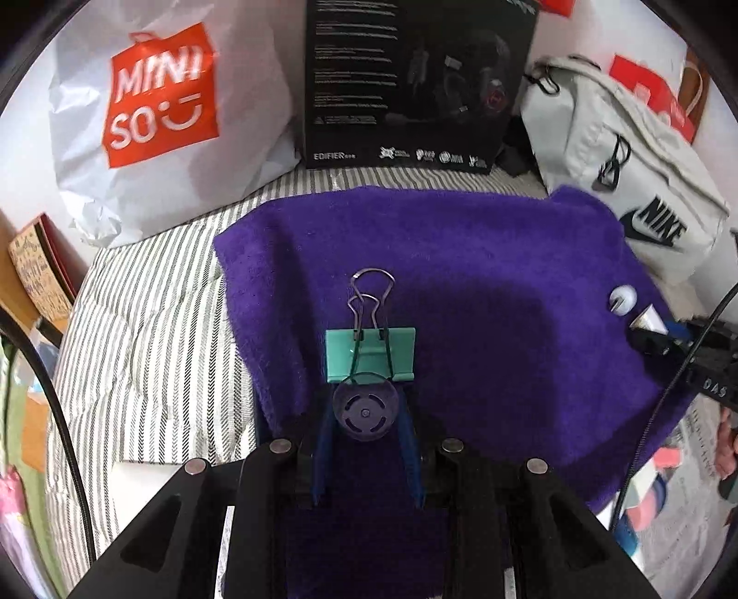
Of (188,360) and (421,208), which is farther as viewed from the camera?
(421,208)

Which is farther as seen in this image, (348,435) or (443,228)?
(443,228)

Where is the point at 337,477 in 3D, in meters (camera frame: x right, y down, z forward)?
(-0.012, 0.069, 0.109)

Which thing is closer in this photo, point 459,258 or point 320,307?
point 320,307

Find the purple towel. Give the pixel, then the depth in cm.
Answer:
(461, 276), 17.7 cm

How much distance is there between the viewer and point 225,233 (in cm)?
14.6

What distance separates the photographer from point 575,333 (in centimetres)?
15.9

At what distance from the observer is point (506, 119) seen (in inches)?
8.41

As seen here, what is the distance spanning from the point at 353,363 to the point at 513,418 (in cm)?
8.9

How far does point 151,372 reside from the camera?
132 mm

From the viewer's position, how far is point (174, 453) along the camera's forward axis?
0.11 m

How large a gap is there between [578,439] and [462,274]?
13.0cm

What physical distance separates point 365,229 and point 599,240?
23.6 centimetres

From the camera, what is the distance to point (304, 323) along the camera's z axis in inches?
5.55

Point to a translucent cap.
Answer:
[366,411]

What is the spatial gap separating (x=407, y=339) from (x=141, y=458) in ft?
0.52

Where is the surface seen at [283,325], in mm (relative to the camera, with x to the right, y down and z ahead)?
(-36, 3, 124)

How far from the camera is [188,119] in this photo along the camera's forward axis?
0.11 metres

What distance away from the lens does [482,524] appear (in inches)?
1.76
